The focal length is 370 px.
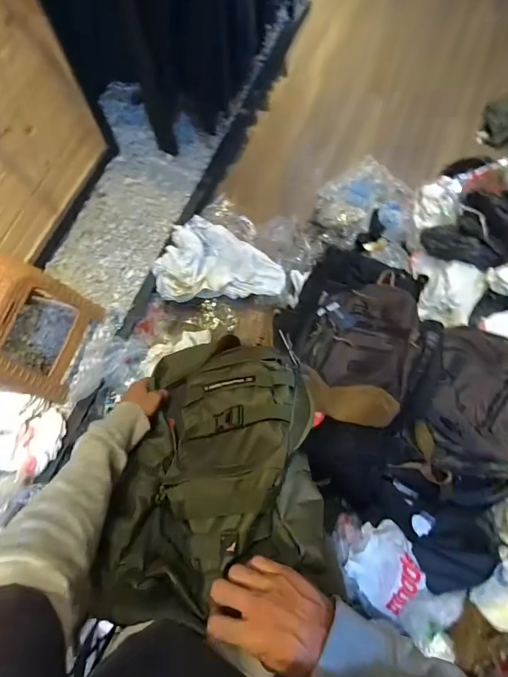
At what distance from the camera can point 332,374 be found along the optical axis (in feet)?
3.780

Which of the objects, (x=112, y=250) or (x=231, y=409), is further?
(x=112, y=250)

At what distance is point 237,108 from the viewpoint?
1.722 metres

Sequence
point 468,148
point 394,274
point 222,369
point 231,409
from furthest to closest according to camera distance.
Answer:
point 468,148, point 394,274, point 222,369, point 231,409

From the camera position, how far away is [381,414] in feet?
3.466

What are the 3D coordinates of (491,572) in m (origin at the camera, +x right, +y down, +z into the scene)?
(0.717, 0.706, 1.106)

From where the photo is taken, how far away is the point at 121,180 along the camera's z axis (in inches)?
63.00

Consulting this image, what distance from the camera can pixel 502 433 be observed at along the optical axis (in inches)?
42.73

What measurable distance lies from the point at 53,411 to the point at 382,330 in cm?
117.2

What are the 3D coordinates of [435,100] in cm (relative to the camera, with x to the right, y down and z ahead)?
(97.1, -127.3, 196.4)

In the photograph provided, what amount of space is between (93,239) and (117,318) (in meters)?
0.398

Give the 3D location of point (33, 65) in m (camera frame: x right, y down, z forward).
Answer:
(-0.676, -0.837, 1.124)

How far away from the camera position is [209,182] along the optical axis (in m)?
1.638

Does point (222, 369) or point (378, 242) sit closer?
point (222, 369)

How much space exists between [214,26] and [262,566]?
1.420m

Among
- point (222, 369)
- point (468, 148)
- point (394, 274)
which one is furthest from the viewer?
point (468, 148)

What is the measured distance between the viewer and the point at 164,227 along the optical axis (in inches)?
59.98

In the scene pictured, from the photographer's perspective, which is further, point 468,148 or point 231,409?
point 468,148

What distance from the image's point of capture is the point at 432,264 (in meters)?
1.347

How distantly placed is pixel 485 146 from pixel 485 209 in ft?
2.627

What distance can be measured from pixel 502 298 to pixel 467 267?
5.93 inches

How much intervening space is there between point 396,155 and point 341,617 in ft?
6.599

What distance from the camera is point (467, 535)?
1.146 m
